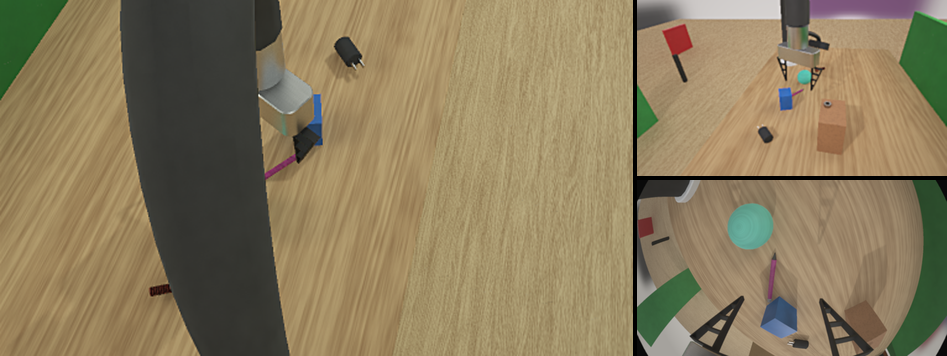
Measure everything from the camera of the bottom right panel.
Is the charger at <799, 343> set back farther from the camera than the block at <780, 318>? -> Yes.
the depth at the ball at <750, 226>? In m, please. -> 0.089 metres.
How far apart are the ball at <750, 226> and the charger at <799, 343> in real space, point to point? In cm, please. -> 28.4 centimetres.
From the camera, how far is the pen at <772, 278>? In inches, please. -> 6.4 inches.
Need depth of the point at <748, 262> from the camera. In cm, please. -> 16.2 centimetres.
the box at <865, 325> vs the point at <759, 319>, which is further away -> The point at <759, 319>.
